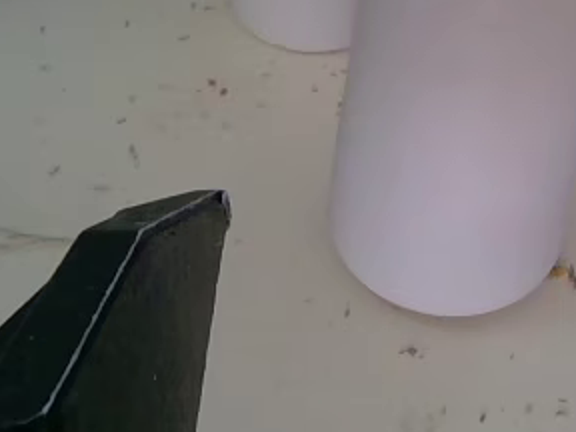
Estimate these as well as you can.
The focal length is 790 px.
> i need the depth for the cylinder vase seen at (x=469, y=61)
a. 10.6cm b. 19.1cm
b
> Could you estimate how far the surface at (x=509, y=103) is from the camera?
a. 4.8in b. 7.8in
b
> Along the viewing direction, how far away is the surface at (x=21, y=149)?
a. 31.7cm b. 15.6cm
a
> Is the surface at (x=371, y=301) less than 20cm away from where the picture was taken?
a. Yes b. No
b
